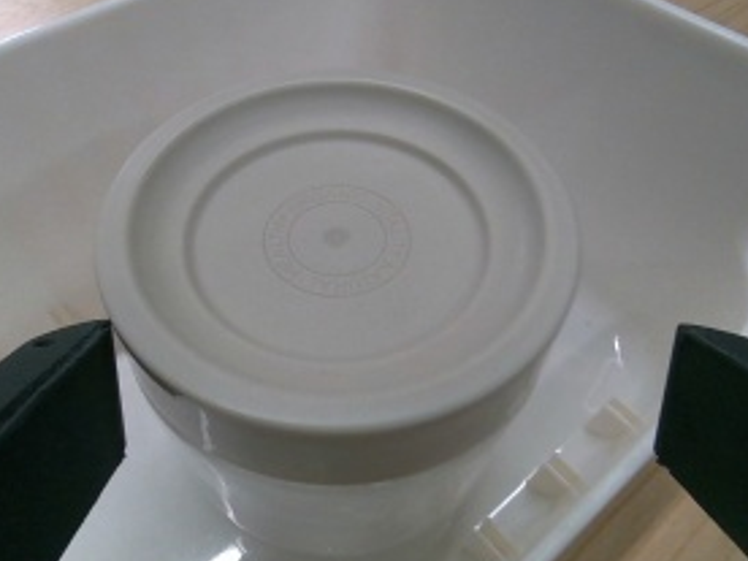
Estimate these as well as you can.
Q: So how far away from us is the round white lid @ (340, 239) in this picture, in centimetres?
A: about 10.2 centimetres
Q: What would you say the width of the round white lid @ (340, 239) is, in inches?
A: about 2.9 inches
